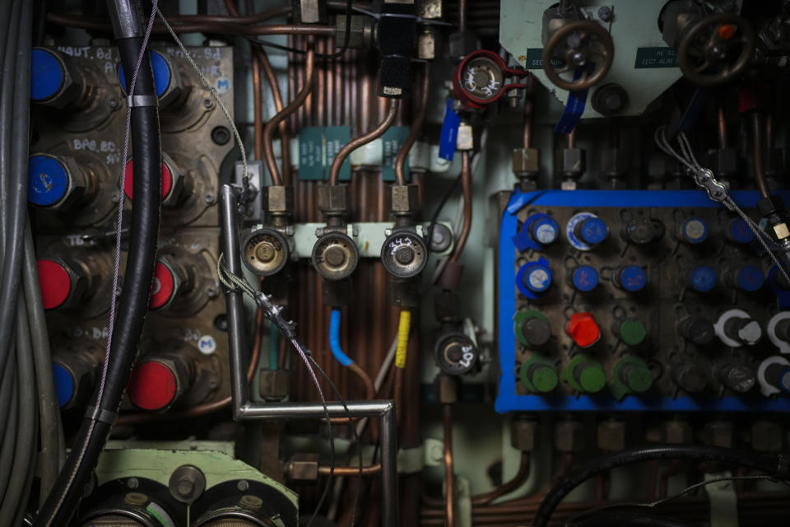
Operator: How much is the width of the blue plastic sleeve on pipe near column 336, row 339? Use mm. Roughly is fine.
Robot: 14
Operator: Of the two, the round valve handwheel near column 716, row 49 and the blue plastic sleeve on pipe near column 336, row 339, which is closest to the camera?
Robot: round valve handwheel
Operator: From this vantage point, how far off is the blue plastic cap near column 45, row 75? Use mm. Roughly is fine.
Robot: 955
Operator: The blue plastic tag near column 572, row 109: how long? Use mm. Roughly is fine.
Robot: 87
